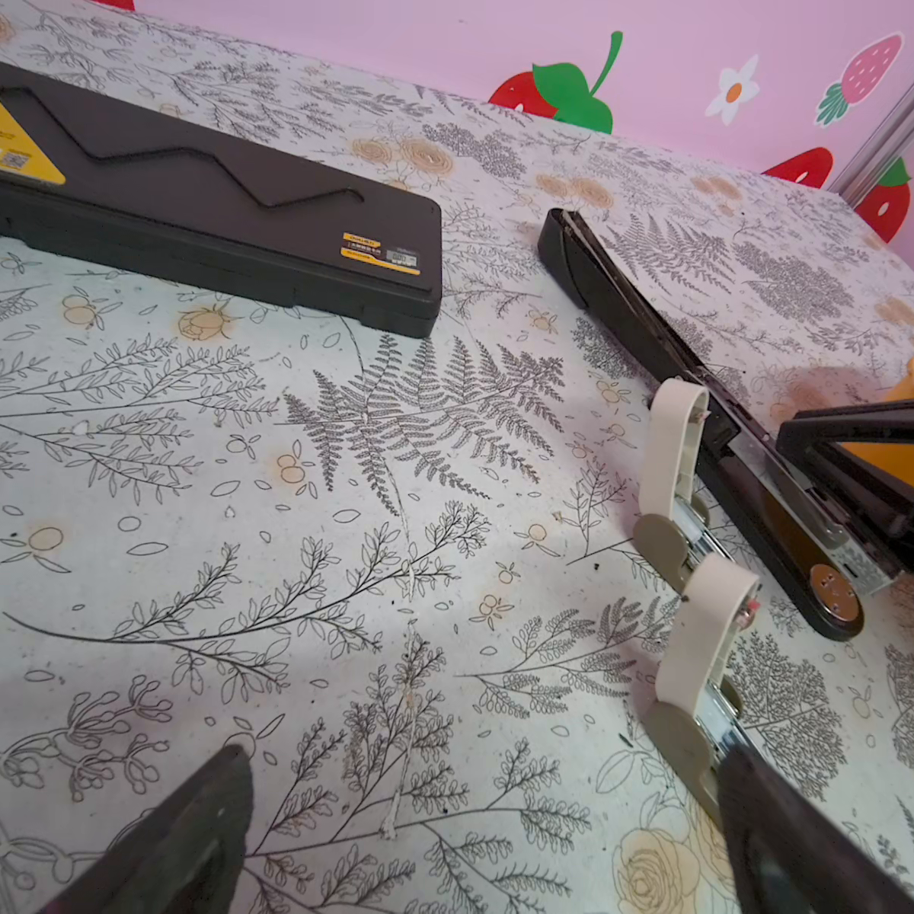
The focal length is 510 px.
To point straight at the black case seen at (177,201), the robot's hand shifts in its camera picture up.
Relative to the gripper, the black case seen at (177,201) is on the left.
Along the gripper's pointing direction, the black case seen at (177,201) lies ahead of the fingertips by 19.8 centimetres.
